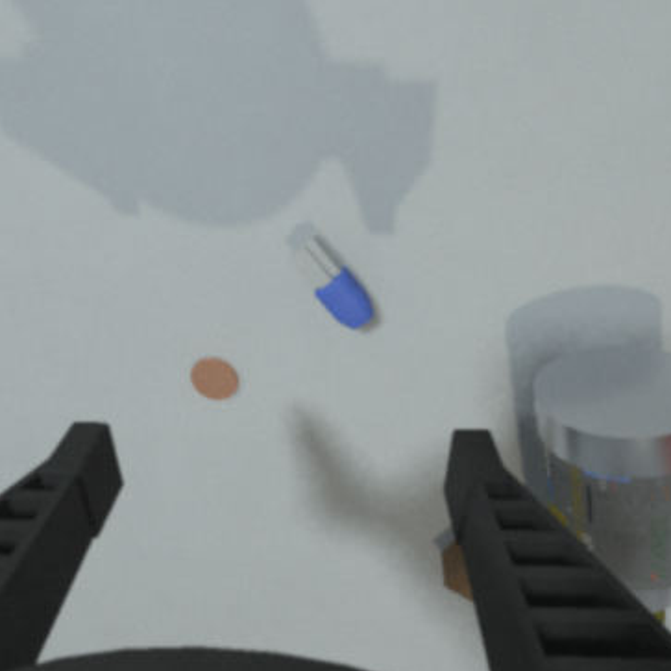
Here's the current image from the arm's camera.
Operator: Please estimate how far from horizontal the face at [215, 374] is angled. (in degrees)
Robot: 0
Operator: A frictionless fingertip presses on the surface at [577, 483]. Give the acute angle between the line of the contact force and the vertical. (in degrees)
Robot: 47
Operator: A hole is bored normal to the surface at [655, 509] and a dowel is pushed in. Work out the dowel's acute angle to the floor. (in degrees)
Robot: 88
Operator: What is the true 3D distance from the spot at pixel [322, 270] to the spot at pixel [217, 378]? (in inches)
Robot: 2.7
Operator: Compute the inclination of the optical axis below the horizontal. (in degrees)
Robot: 62
